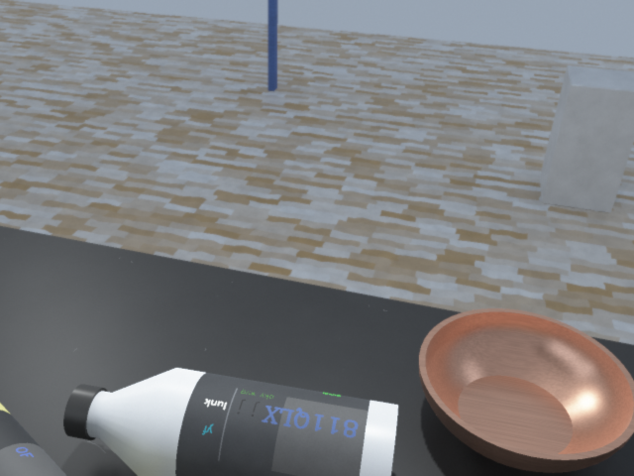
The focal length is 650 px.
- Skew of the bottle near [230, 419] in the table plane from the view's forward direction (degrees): 81°
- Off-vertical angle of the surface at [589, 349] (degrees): 11°
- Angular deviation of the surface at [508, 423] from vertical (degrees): 90°
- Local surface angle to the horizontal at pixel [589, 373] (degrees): 56°
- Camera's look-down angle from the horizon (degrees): 32°
